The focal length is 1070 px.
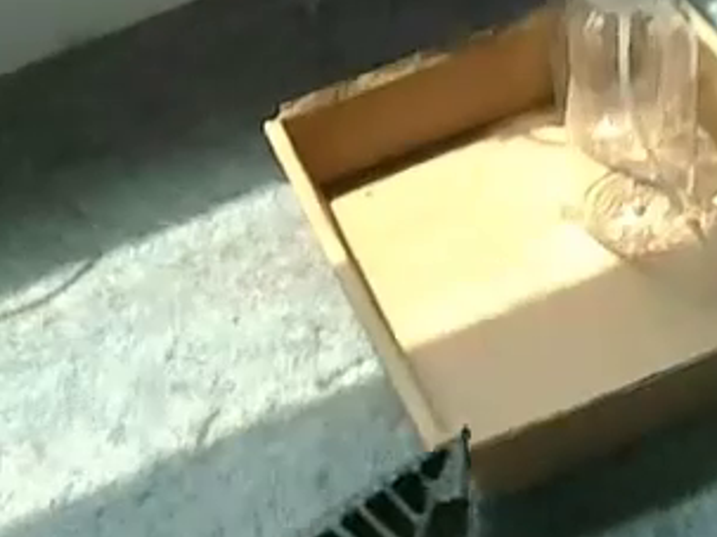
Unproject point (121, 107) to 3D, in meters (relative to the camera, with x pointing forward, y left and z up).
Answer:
(0.459, 0.096, 0.066)

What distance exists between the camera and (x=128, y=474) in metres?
0.345

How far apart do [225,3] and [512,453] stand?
0.279 m

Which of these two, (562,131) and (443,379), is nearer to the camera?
(443,379)

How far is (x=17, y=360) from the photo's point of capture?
38.4 cm

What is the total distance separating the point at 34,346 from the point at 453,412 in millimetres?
152

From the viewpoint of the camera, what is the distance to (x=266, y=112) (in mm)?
438

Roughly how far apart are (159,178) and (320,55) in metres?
0.085

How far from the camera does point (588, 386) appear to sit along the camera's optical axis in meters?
0.326

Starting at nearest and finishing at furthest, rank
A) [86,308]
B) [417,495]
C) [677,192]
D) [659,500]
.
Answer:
[417,495], [659,500], [677,192], [86,308]

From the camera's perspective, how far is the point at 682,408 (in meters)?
0.305

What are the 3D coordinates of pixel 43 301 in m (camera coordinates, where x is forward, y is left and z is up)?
(0.399, 0.110, -0.012)

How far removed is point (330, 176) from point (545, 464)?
148mm

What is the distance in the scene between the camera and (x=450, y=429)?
32.6 cm

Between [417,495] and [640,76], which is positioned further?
[640,76]

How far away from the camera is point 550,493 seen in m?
0.307

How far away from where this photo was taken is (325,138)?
0.387m

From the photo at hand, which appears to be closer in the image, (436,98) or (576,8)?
(576,8)

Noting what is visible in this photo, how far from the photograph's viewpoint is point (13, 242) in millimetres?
422

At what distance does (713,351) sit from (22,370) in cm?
23.2

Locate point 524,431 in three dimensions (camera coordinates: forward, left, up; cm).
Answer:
(27.9, -4.3, -4.3)

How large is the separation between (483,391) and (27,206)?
202 mm

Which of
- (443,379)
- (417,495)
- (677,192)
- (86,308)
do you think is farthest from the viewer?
(86,308)
